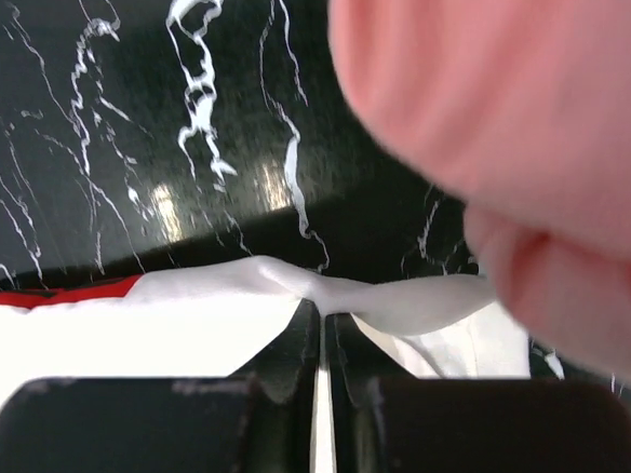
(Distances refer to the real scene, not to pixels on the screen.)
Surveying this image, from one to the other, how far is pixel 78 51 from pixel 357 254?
16.8cm

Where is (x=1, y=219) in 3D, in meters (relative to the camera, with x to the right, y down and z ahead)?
(-0.193, -0.010, 0.263)

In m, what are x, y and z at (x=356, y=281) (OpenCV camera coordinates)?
(0.021, 0.023, 0.215)

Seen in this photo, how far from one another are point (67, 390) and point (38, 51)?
0.787 feet

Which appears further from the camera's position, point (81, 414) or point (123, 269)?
point (123, 269)

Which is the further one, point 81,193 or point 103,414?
point 81,193

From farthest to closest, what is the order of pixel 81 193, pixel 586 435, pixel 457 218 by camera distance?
pixel 81 193 → pixel 457 218 → pixel 586 435

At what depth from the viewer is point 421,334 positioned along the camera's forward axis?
7.27 inches

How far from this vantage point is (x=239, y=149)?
206 millimetres

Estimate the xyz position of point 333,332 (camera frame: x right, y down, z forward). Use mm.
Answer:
(5, 24, 106)

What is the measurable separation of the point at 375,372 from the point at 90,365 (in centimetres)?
22.8

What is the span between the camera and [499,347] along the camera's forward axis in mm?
187

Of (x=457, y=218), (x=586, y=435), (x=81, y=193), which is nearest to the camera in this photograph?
(x=586, y=435)

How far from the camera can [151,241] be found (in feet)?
0.785

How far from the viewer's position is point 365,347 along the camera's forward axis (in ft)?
0.311

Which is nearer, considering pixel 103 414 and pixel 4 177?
pixel 103 414

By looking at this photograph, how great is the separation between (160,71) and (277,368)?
17.1cm

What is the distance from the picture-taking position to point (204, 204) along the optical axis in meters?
0.222

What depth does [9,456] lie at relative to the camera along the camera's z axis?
31 millimetres

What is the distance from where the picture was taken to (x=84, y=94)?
0.712ft

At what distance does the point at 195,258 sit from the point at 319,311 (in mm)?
131

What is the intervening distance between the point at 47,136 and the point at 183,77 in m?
0.092

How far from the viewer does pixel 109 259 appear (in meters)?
0.252
